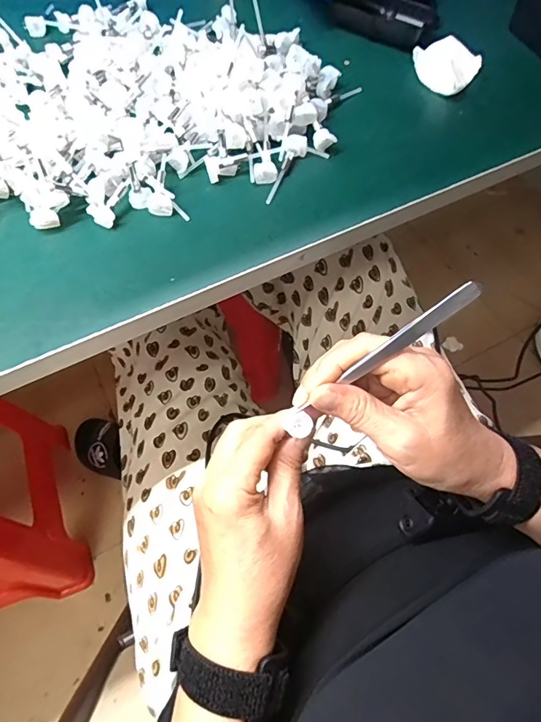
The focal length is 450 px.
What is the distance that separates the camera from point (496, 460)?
0.266 m

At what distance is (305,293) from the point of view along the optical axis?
53.1 cm

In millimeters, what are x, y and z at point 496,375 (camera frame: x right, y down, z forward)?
(535, 34, 1053)

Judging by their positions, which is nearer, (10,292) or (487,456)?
(487,456)

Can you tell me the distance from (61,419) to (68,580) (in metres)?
0.341

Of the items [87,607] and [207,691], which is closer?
[207,691]

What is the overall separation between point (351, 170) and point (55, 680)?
3.143 ft

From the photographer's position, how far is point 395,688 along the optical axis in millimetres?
220

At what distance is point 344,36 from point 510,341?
0.843 meters

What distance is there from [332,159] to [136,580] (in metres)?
0.418

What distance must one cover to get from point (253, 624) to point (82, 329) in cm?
20.7

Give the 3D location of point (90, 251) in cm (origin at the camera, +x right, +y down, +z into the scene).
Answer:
(-13.3, -8.0, 32.9)

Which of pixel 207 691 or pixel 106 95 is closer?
pixel 207 691

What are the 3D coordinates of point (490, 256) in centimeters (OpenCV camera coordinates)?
(59.3, -28.2, 120.1)

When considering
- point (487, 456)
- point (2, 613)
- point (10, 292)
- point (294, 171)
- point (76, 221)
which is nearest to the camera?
point (487, 456)

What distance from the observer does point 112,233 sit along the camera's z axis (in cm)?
33.8

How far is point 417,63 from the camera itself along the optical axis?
0.439m

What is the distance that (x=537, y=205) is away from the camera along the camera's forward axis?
118.2cm

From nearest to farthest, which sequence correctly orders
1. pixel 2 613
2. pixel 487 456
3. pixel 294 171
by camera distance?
1. pixel 487 456
2. pixel 294 171
3. pixel 2 613

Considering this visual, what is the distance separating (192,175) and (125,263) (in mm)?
103

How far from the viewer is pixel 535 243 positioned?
1.218 meters

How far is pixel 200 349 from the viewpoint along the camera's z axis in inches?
21.26

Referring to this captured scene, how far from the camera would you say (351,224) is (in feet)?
1.146
